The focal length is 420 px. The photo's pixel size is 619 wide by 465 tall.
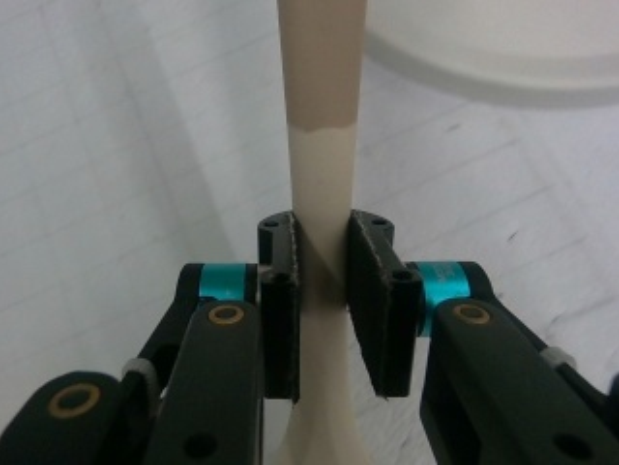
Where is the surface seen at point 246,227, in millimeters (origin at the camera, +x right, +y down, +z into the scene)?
(-22, -2, 146)

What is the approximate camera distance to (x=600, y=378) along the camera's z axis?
0.134 meters

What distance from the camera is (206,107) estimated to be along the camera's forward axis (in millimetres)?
156

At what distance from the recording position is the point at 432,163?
15.0cm

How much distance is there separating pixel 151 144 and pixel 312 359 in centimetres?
10.2

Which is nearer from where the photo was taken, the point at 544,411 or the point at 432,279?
the point at 544,411

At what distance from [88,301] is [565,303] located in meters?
0.158

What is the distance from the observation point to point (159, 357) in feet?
0.228

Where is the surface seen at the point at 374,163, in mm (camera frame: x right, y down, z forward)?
(22, -24, 150)

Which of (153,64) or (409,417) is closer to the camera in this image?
(409,417)

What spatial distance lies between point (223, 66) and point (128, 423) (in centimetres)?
13.8

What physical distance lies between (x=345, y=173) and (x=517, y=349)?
0.050 metres

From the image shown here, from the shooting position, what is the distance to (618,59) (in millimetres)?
144

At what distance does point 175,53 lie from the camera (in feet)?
0.530

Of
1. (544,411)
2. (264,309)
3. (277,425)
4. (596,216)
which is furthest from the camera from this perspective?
(596,216)

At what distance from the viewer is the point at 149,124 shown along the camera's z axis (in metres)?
0.155

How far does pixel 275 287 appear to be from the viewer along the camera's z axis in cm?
7.4

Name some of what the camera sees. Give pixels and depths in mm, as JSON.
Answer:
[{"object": "handle", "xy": [320, 194], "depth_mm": 95}]
